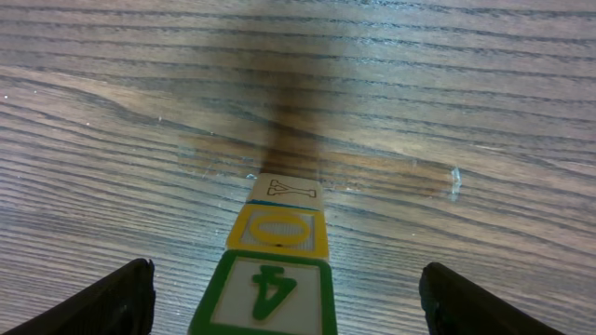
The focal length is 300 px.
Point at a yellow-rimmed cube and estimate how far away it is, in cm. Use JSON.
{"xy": [284, 231], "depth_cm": 9.5}
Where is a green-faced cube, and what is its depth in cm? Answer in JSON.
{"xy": [267, 297], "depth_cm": 6.8}
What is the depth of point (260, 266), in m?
0.08
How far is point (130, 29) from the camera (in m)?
0.13
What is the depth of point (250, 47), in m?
0.13
